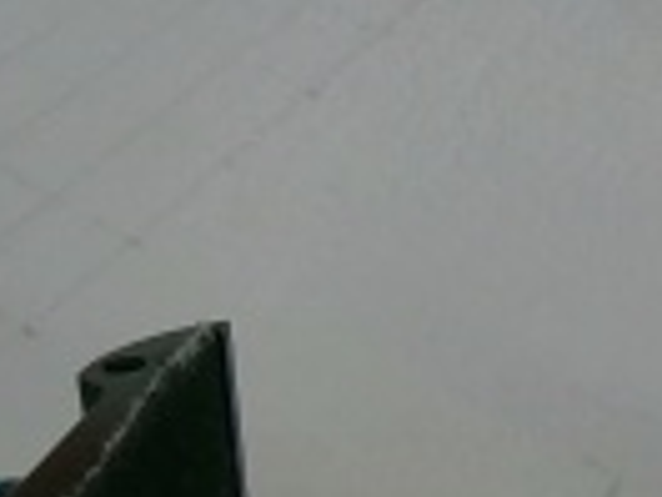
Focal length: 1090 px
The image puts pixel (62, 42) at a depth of 0.242 m.
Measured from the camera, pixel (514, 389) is 0.167 m away.
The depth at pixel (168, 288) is 0.190 m.
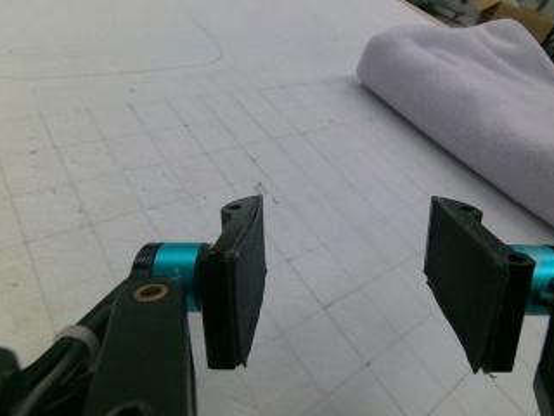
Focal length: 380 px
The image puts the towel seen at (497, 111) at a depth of 0.218 m.
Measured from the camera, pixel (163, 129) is 0.194 m away.
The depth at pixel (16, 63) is 0.205 m.
